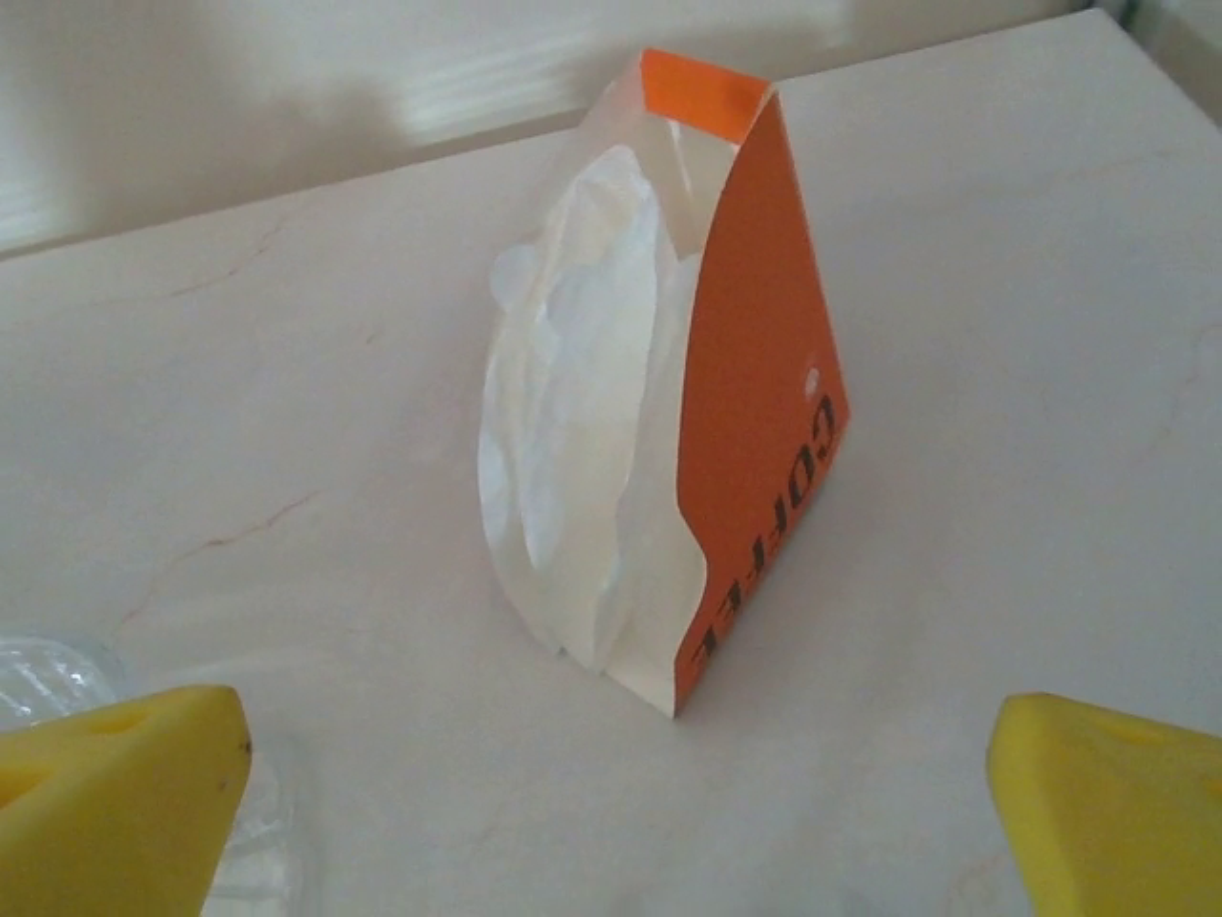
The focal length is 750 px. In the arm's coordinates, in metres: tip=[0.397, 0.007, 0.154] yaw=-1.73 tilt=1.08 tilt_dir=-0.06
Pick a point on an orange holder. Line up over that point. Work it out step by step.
Orange holder: at (755, 402)
Spot straight below the gripper: (704, 863)
Error right in the picture ≈ 0.026 m
Error up in the picture ≈ 0.098 m
Picture right, in the arm's axes = (cos(yaw), sin(yaw)) = (cos(-1.73), sin(-1.73)) = (-0.159, -0.987)
Picture up, in the arm's axes = (-sin(yaw), cos(yaw)) = (0.987, -0.159)
Move = error right × picture right + error up × picture up = 0.026 × (-0.159, -0.987) + 0.098 × (0.987, -0.159) = (0.093, -0.041) m
New position = tip + move = (0.397, 0.007) + (0.093, -0.041) = (0.490, -0.034) m
Length of the move = √(0.093² + (-0.041)²) = 0.102 m
Lined up to begin with (within 0.02 m)? 0.102 ≥ 0.02, so no
